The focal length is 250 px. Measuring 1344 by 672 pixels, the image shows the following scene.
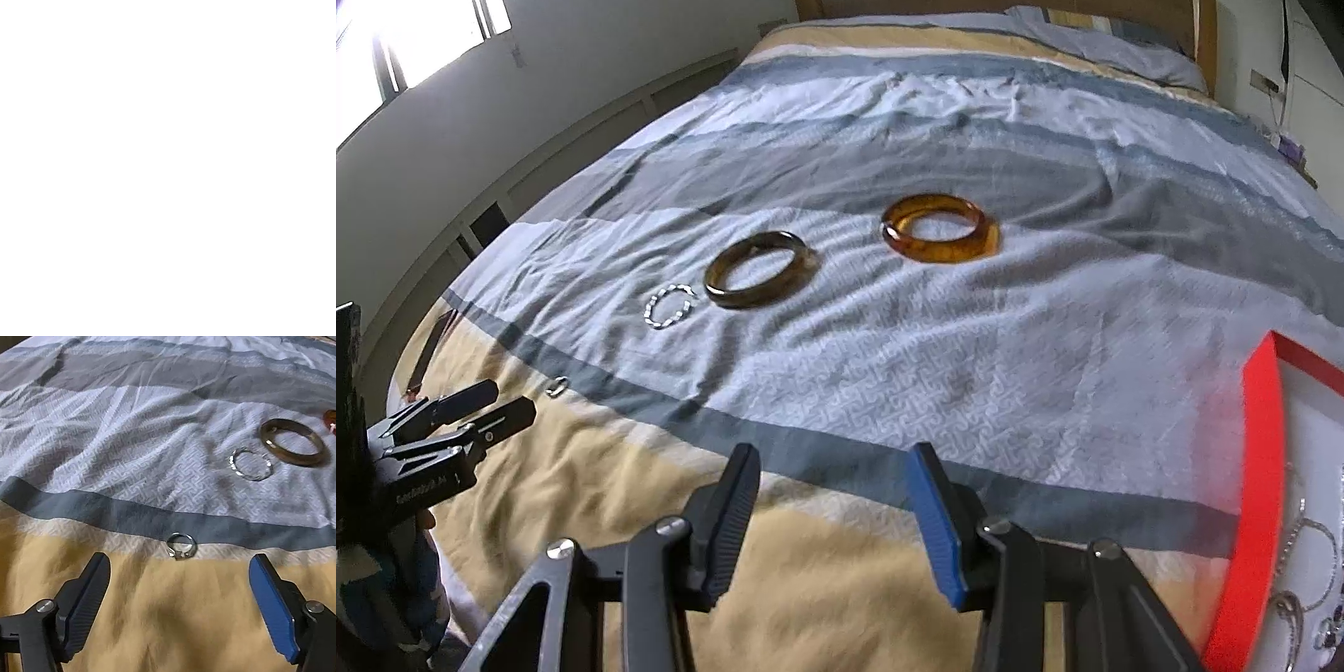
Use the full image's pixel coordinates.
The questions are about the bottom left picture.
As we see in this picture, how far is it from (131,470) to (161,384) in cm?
16.8

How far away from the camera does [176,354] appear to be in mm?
394

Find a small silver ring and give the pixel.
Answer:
[179,554]

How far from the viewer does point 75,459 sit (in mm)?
194

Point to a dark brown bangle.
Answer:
(295, 459)

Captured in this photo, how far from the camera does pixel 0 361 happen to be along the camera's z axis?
1.367 feet

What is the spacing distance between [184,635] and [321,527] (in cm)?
13.5

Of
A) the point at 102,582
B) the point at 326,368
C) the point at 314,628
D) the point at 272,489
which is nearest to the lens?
the point at 314,628

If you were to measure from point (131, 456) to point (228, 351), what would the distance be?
0.398m

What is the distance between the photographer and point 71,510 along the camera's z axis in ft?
0.548

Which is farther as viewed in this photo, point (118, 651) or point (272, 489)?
point (272, 489)

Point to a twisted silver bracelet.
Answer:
(235, 463)

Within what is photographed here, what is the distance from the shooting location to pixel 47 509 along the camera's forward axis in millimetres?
166

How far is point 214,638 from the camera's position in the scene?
12.2 cm

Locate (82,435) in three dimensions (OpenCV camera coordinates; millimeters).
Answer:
(-81, -63, 218)

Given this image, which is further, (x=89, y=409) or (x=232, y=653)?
(x=89, y=409)

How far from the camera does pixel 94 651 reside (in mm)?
115

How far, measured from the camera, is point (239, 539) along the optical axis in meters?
0.163

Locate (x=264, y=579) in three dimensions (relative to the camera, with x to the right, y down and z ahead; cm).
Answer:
(4.0, 3.2, 9.5)

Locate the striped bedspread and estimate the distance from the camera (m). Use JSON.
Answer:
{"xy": [93, 443], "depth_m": 0.211}

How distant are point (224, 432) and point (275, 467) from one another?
0.211 ft
